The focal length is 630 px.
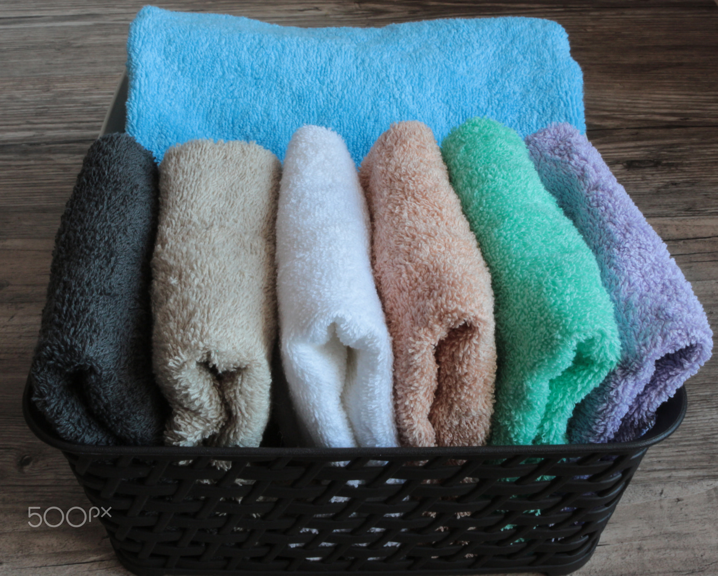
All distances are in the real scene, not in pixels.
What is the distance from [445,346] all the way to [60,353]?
0.22 meters

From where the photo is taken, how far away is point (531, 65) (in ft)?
2.05

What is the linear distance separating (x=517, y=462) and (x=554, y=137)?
0.84ft

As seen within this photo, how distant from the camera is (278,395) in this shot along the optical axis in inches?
16.7

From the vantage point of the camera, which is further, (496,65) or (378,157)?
(496,65)

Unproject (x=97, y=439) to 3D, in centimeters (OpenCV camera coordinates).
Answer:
(-15, 9, 37)

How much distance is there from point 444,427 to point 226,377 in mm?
139

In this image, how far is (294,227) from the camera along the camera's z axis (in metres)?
0.41

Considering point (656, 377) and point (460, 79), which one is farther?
point (460, 79)

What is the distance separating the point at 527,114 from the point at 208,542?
0.47m

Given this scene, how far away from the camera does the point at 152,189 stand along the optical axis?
1.48ft

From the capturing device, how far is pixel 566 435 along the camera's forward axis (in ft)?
1.34

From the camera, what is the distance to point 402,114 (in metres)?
0.60

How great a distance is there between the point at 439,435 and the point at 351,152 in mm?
304

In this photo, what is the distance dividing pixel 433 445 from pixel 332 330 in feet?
0.34

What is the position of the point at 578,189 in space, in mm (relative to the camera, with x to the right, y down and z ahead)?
(157, -70, 447)

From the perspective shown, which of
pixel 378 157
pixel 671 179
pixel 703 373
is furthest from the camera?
pixel 671 179

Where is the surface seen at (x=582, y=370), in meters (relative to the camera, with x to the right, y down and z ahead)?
(0.13, 0.05, 0.36)

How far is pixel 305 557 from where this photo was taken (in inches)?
16.6

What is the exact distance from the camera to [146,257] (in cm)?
41

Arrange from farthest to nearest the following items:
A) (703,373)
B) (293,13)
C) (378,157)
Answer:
(293,13) > (703,373) > (378,157)

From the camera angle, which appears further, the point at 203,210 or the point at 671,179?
the point at 671,179

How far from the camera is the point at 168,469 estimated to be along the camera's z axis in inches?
14.4
